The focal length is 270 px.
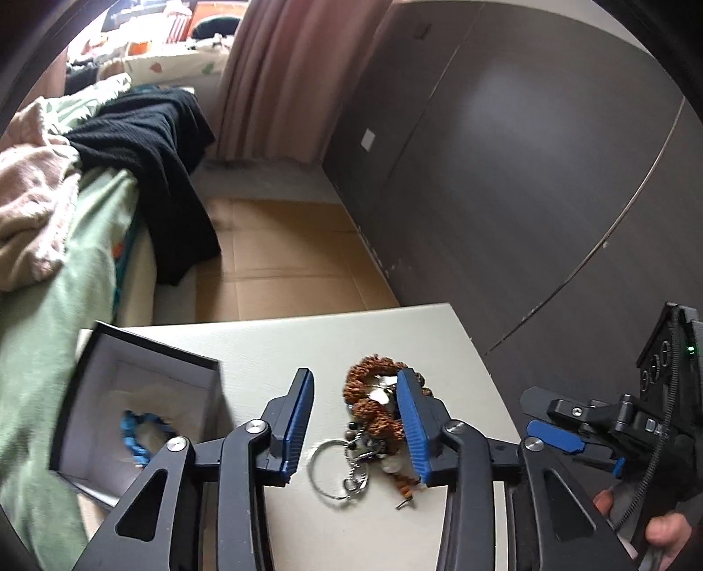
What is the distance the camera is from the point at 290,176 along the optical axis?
133.1 cm

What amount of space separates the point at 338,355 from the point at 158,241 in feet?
1.881

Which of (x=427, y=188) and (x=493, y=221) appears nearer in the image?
(x=493, y=221)

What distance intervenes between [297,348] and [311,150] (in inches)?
56.80

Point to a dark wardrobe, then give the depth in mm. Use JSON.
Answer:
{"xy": [527, 176], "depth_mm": 507}

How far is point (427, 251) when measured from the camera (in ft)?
2.779

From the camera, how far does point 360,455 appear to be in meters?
0.191

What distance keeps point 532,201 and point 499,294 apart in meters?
0.255

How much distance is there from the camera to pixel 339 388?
23.2 centimetres

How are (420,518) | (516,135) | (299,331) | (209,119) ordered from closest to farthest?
(420,518), (299,331), (516,135), (209,119)

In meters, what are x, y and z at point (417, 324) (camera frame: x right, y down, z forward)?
(0.076, 0.023, 0.314)

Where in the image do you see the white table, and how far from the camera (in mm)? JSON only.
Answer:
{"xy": [273, 352], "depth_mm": 231}

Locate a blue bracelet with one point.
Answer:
[130,437]

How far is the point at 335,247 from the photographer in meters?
1.074

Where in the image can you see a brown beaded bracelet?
(374, 395)

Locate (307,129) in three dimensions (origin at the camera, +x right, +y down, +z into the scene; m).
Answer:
(-0.249, -0.949, 1.221)

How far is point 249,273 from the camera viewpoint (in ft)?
2.758

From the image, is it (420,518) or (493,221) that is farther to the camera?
(493,221)

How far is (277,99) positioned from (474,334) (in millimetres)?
1362

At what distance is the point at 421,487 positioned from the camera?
19.3cm

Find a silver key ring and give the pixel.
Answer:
(327,470)

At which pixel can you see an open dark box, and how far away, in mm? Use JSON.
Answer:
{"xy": [132, 395], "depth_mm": 138}

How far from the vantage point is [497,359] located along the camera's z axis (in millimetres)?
639
